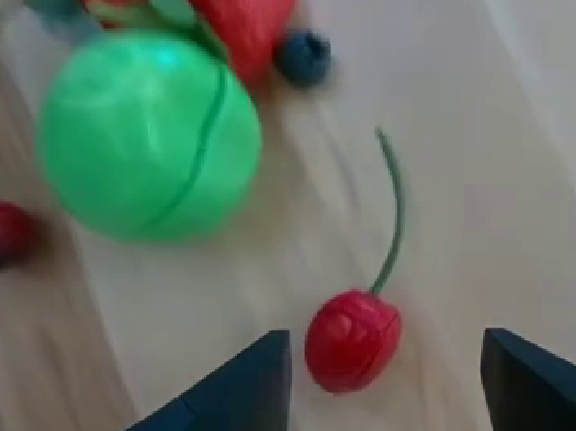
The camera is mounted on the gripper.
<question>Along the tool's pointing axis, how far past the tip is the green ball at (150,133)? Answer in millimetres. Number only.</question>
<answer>18</answer>
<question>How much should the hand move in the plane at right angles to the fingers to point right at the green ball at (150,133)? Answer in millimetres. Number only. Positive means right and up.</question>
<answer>-51, +42</answer>
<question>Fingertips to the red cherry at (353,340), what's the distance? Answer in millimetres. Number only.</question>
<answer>15</answer>
